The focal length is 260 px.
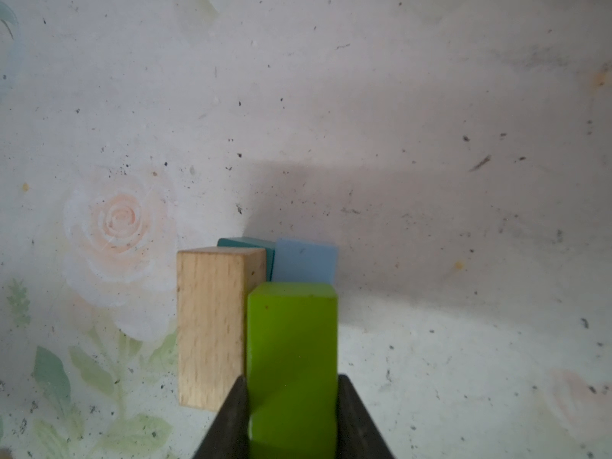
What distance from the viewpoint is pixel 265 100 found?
0.156 m

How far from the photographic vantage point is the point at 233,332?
0.314 feet

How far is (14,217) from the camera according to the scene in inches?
7.26

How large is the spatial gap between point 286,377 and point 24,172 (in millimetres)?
244

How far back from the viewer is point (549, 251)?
13.4cm

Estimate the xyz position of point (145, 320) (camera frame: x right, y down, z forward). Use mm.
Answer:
(-110, 59, 168)

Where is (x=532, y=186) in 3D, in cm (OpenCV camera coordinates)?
(11.2, -2.0, 13.5)

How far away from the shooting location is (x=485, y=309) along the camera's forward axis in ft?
0.453

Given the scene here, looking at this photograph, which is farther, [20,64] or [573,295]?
[20,64]

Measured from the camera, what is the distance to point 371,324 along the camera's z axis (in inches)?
5.76

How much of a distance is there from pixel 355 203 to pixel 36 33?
25.3 cm

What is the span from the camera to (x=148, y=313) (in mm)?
168

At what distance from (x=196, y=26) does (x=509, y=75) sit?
0.177m

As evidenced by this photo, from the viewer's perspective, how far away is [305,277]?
0.122 meters

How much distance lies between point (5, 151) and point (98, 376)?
175mm

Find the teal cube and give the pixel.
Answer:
(250, 243)

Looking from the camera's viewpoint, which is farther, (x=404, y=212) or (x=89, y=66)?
(x=89, y=66)
